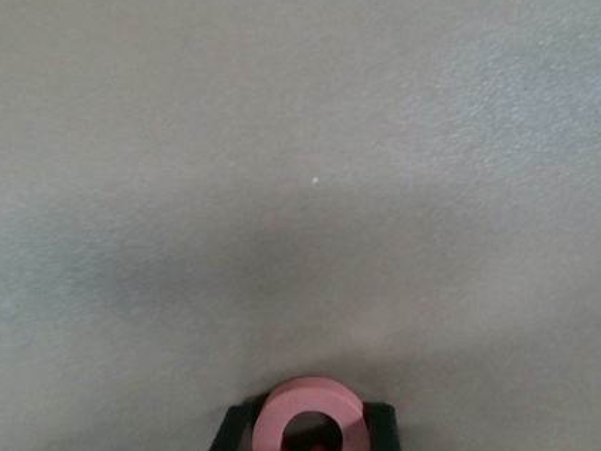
Prompt: Estimate how far from the lens pixel (576, 34) is.
Response: About 14.0 cm

Prompt: If I'm looking through this camera, how far away is pixel (104, 369)?
Response: About 16.3 cm

Prompt: What's the camera depth reading for pixel (472, 250)?
Response: About 14.7 cm

Prompt: Range to pixel (60, 248)?
Response: About 16.2 cm

Prompt: Work out how far pixel (200, 13) is from the camera's viewpoint.
Response: About 15.2 cm

Prompt: What's the range from the camera to pixel (441, 233)?
Response: About 14.8 cm

Prompt: Roughly how far is pixel (60, 248) from pixel (576, 34) in the actual scene?
Response: About 15.4 cm

